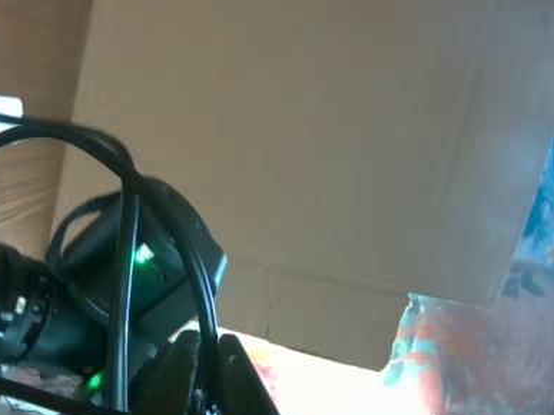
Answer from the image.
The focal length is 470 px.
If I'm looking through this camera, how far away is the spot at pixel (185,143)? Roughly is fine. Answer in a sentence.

I'd estimate 0.80 metres.

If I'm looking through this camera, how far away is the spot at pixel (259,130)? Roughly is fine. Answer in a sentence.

I'd estimate 0.79 metres.

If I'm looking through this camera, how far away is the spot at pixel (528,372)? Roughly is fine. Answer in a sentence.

I'd estimate 2.44 metres.

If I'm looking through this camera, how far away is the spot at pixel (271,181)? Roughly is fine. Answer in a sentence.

I'd estimate 0.81 metres.

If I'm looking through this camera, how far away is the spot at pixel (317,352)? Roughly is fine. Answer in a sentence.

I'd estimate 0.87 metres.

